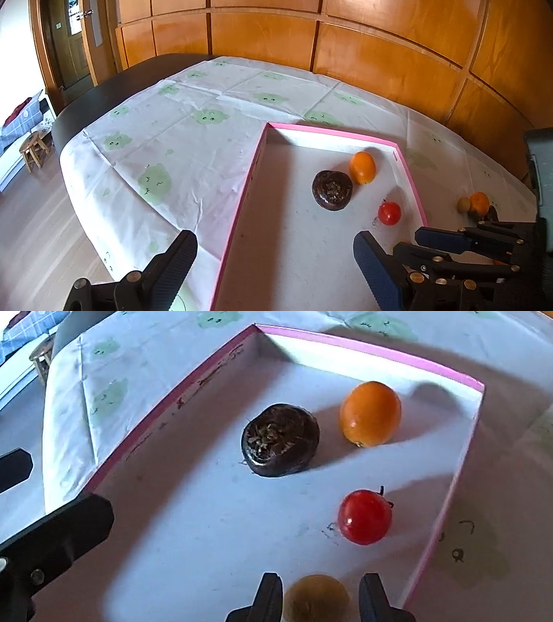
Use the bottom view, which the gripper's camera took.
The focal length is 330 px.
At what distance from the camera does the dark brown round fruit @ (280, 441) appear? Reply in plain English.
0.173 m from the camera.
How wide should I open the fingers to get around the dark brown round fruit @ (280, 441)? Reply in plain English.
Just about 0.044 m.
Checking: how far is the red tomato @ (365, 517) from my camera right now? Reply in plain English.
I'd estimate 0.148 m.
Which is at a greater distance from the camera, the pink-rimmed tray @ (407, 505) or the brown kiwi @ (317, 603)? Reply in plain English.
It would be the pink-rimmed tray.
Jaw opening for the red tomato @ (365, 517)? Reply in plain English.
About 0.026 m, judging by the image.
